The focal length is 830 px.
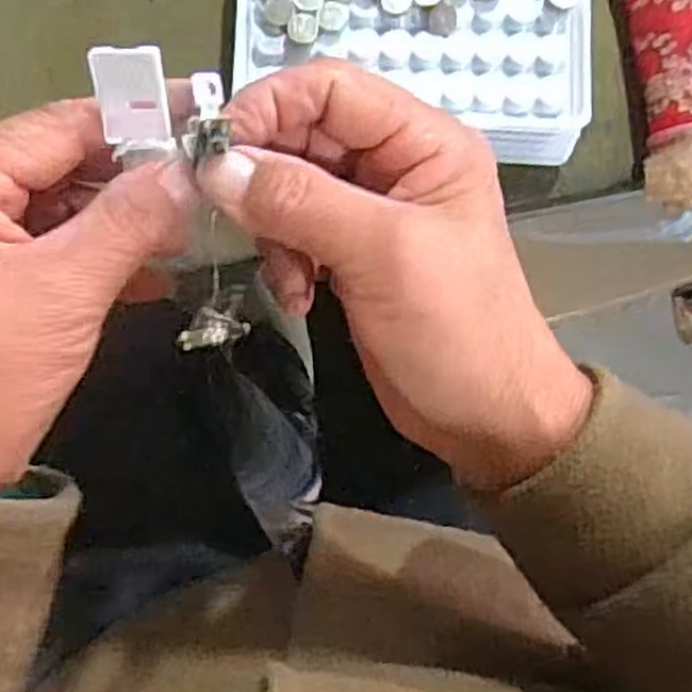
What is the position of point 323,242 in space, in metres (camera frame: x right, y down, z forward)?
(-0.006, -0.027, 0.217)

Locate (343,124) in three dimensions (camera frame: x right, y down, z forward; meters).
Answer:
(-0.001, -0.062, 0.231)

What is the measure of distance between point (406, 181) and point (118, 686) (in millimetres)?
285

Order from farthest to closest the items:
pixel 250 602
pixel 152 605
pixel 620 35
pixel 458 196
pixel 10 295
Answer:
1. pixel 152 605
2. pixel 250 602
3. pixel 620 35
4. pixel 458 196
5. pixel 10 295

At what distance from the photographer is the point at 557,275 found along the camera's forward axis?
40.39 inches

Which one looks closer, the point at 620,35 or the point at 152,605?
the point at 620,35

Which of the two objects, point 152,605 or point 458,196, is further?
point 152,605

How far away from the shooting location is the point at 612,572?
0.245 m

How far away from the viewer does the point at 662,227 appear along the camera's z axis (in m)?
0.679

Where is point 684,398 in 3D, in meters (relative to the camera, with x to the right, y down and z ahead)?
(0.429, 0.067, 1.077)

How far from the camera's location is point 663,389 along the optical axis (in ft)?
3.533

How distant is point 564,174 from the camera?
33.4 cm

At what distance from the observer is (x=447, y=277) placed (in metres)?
0.217

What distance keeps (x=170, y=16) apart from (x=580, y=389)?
0.225 metres

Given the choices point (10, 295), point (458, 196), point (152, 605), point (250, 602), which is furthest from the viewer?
point (152, 605)

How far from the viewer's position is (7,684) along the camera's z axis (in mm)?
229

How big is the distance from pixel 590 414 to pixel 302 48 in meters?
0.169

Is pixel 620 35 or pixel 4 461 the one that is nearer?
pixel 4 461

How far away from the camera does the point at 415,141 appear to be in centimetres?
23.1

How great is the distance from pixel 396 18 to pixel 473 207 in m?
0.112

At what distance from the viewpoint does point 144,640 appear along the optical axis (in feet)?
1.353

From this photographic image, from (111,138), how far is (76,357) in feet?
0.212

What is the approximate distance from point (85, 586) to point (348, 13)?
1.182 feet
